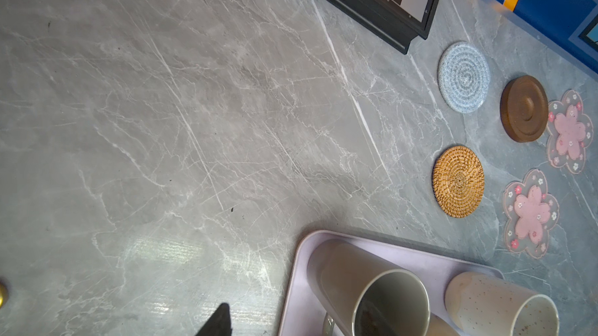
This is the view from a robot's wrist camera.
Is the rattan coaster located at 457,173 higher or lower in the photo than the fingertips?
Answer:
In the photo, the rattan coaster located at 457,173 appears higher than the fingertips.
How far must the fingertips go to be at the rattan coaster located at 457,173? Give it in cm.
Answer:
The distance from the fingertips to the rattan coaster located at 457,173 is 37.4 centimetres.
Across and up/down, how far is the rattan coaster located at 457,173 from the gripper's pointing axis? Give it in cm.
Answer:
Aligning the claw with the rattan coaster located at 457,173 in the gripper's own frame takes 25.8 centimetres to the right and 5.3 centimetres down.
